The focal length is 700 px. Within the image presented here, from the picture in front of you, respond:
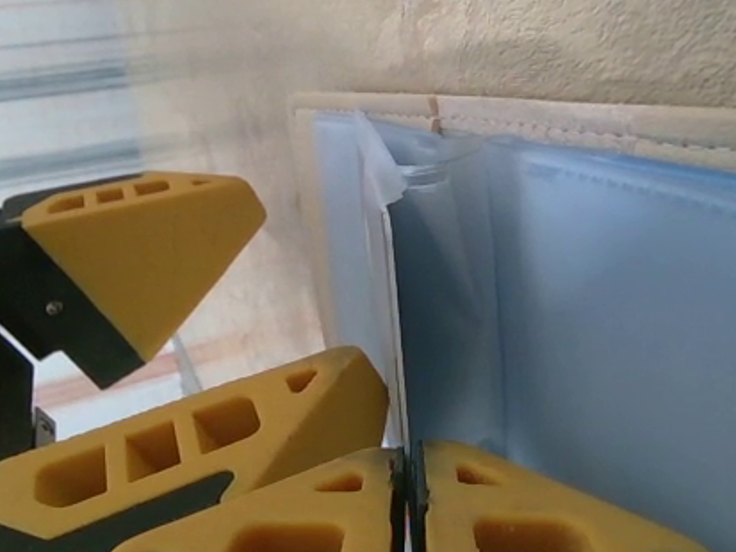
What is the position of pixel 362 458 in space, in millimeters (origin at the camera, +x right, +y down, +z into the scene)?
(-1, 22, 87)

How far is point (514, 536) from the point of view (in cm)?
7.3

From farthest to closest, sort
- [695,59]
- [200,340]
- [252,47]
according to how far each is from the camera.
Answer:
1. [200,340]
2. [252,47]
3. [695,59]

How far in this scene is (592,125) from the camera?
0.080 meters

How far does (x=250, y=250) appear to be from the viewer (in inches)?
10.83

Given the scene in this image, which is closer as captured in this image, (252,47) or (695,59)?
(695,59)

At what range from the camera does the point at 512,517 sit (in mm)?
73

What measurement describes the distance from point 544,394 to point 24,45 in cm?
62.3

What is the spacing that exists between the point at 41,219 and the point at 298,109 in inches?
3.11

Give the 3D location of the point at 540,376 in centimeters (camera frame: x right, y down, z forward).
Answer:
(2.6, 1.5, 10.7)

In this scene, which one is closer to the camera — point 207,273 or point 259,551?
point 259,551

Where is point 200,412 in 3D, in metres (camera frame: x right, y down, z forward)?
(-0.027, 0.022, 0.119)

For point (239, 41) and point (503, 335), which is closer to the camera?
point (503, 335)

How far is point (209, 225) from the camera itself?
21.3cm

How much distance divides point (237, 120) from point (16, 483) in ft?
0.520

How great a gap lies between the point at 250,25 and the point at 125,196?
0.062 metres

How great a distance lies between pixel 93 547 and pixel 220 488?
0.057 feet

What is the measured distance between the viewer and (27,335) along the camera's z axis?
21.0 cm

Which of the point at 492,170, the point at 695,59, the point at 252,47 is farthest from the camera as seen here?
the point at 252,47

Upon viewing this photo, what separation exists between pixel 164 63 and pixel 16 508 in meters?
0.304

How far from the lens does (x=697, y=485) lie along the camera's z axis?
0.259 ft

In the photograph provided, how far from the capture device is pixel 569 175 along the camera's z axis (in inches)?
3.41

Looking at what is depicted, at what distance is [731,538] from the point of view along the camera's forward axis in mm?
76
